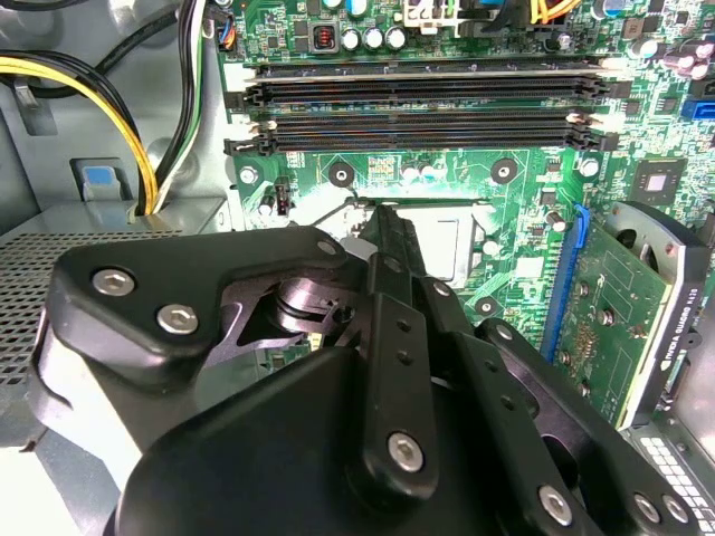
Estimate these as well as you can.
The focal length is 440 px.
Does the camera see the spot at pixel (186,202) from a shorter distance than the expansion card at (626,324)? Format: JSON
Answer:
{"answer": false}
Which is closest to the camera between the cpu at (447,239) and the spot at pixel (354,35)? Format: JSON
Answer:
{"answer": "spot at pixel (354,35)"}
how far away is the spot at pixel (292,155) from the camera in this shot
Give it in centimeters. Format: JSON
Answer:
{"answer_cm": 20.4}
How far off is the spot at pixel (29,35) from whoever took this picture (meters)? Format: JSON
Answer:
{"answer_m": 0.191}
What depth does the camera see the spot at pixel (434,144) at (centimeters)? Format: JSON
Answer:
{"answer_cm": 19.5}
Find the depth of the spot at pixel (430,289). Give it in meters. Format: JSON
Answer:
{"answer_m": 0.126}
